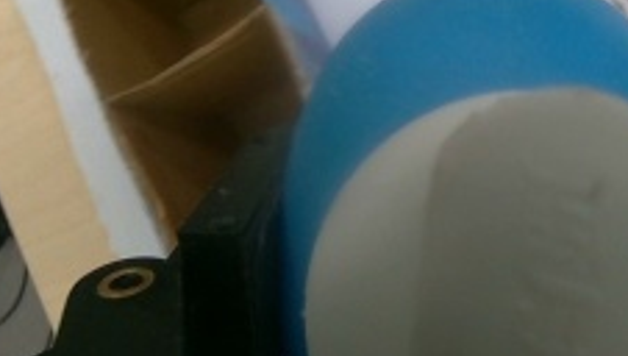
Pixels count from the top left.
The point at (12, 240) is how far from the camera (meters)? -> 1.338 m.
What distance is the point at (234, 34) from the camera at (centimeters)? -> 30.6 cm.
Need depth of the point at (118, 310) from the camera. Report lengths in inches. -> 2.7 in.
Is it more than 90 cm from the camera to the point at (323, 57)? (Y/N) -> N.
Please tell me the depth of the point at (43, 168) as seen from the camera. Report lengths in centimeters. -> 54.4 cm.
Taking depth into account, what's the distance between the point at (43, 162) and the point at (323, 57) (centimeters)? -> 28.0 cm.
